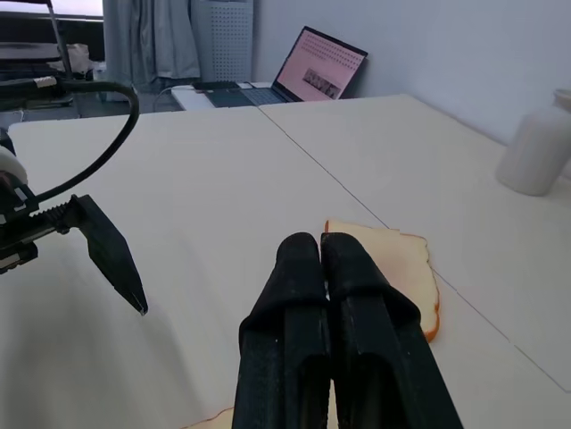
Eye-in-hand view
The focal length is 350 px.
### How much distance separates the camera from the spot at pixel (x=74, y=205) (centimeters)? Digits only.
22.3

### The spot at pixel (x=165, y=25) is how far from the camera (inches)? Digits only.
48.1

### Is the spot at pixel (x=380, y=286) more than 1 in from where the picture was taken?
yes

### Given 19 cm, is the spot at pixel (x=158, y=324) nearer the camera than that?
no

